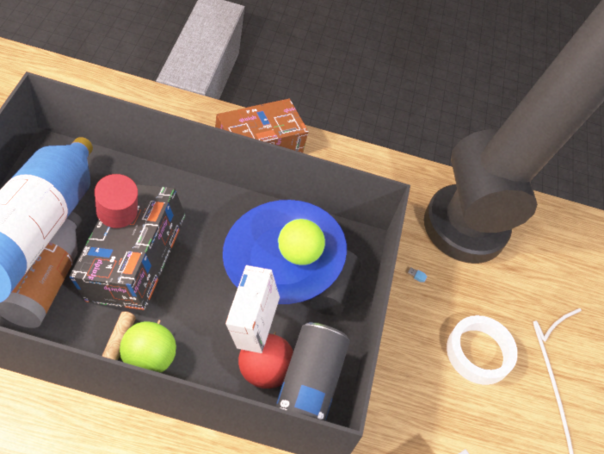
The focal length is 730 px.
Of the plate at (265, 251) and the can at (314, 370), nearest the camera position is the can.
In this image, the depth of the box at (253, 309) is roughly 35in.
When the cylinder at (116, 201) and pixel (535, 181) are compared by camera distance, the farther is pixel (535, 181).
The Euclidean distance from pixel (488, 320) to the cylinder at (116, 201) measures 22in.
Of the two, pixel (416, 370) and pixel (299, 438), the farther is pixel (416, 370).
